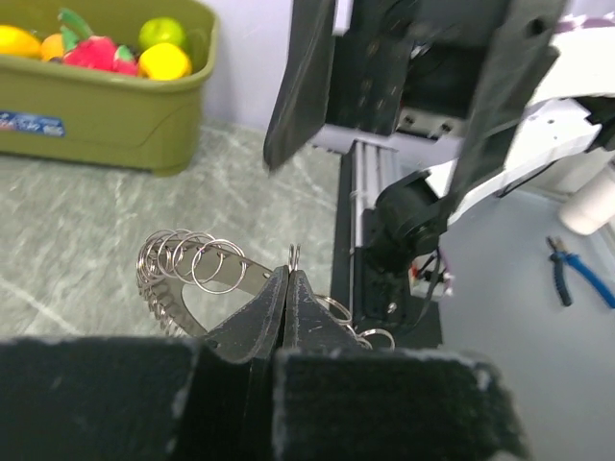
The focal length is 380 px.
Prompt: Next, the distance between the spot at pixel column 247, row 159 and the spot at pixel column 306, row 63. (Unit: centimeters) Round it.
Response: 49 cm.

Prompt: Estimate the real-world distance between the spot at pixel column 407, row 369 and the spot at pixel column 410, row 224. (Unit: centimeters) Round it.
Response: 42 cm.

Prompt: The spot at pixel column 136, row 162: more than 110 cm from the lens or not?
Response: No.

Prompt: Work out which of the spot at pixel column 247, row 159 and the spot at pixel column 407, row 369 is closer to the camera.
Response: The spot at pixel column 407, row 369.

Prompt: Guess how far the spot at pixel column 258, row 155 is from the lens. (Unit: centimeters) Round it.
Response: 65 cm.

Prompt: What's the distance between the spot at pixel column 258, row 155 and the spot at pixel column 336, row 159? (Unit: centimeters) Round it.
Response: 15 cm.

